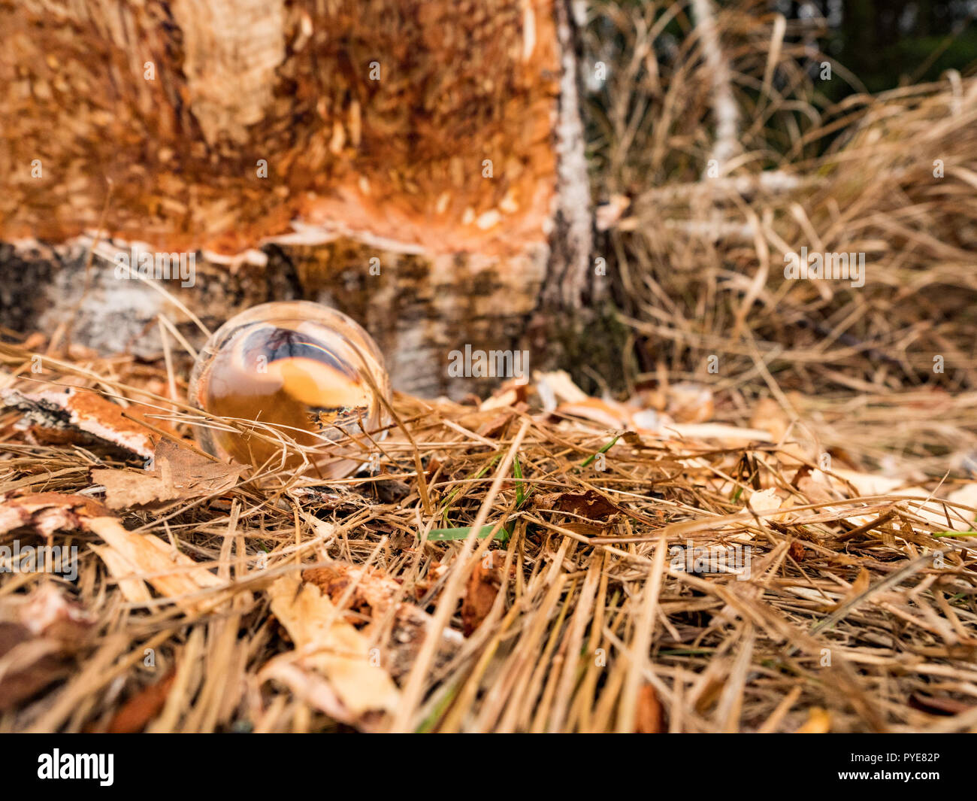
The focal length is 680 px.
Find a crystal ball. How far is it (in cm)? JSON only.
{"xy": [291, 388], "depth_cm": 27.4}
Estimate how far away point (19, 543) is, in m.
0.197
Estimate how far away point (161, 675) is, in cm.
16.4
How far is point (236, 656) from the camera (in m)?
0.169
